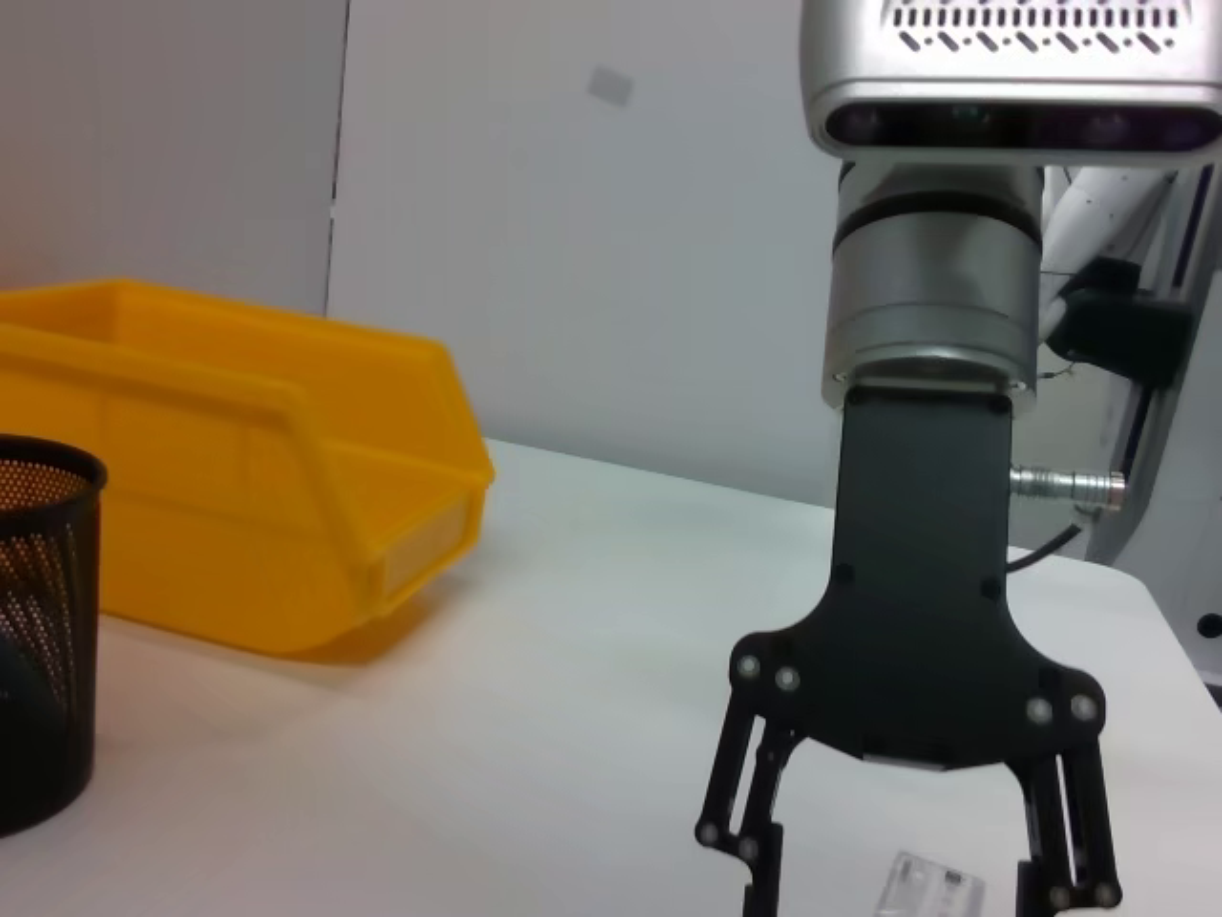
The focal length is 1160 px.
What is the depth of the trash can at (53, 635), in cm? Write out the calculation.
Physical size ~ 11.9 cm
Edge pixels: (53, 444), (53, 814)
Size in pixels = 814 - 444 = 370 px
Depth = focal length * physical size / size in pixels = 1160 * 11.9 / 370 = 37.3 cm
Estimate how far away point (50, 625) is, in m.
0.350
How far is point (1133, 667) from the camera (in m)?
0.619
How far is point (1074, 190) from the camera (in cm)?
188.3
